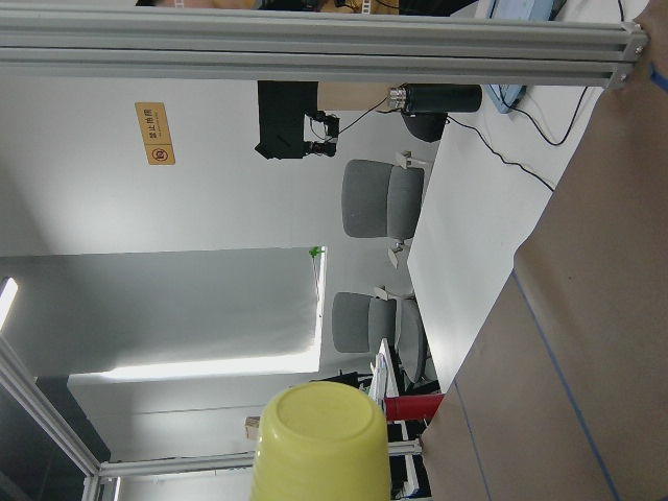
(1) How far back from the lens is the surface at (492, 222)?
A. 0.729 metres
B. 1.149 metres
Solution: B
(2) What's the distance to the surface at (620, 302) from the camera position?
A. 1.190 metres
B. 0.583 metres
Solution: B
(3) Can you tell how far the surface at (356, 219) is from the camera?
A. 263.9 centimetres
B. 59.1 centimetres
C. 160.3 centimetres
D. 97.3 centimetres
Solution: A
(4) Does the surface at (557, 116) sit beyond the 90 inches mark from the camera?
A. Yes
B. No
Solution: B
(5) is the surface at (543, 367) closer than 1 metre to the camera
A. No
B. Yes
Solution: B
